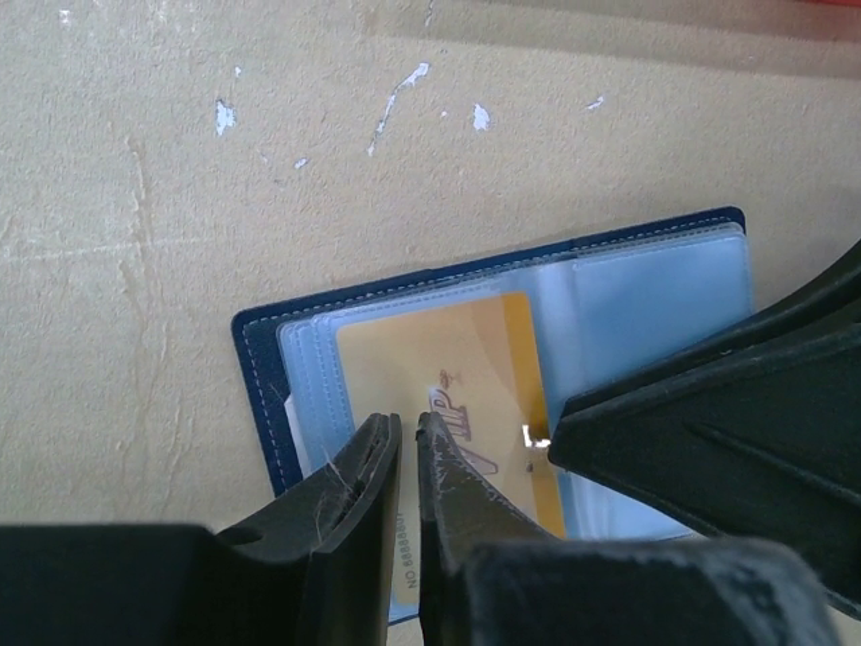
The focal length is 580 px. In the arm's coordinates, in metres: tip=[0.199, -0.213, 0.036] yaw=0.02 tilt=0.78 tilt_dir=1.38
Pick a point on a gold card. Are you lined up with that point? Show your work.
Gold card: pixel (443, 360)
Going straight down, the gripper lands at: (394, 406)
Error right in the image ≈ 0.012 m
Error up in the image ≈ 0.015 m
Image right, in the arm's axes = (cos(yaw), sin(yaw)) = (cos(0.02), sin(0.02)) = (1.000, 0.020)
Image up, in the arm's axes = (-sin(yaw), cos(yaw)) = (-0.020, 1.000)
Move = error right × image right + error up × image up = 0.012 × (1.000, 0.020) + 0.015 × (-0.020, 1.000) = (0.012, 0.015) m
New position = tip + move = (0.199, -0.213) + (0.012, 0.015) = (0.211, -0.198) m
Length of the move = √(0.012² + 0.015²) = 0.019 m
Lined up (within 0.02 m)? 0.019 < 0.02, so yes
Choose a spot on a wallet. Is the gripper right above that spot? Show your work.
Wallet: pixel (478, 339)
Going straight down, the gripper lands at: (394, 406)
Error right in the image ≈ 0.023 m
Error up in the image ≈ 0.021 m
Image right, in the arm's axes = (cos(yaw), sin(yaw)) = (cos(0.02), sin(0.02)) = (1.000, 0.020)
Image up, in the arm's axes = (-sin(yaw), cos(yaw)) = (-0.020, 1.000)
Move = error right × image right + error up × image up = 0.023 × (1.000, 0.020) + 0.021 × (-0.020, 1.000) = (0.023, 0.021) m
New position = tip + move = (0.199, -0.213) + (0.023, 0.021) = (0.222, -0.192) m
Length of the move = √(0.023² + 0.021²) = 0.031 m
Lined up (within 0.02 m)? 0.031 ≥ 0.02, so no
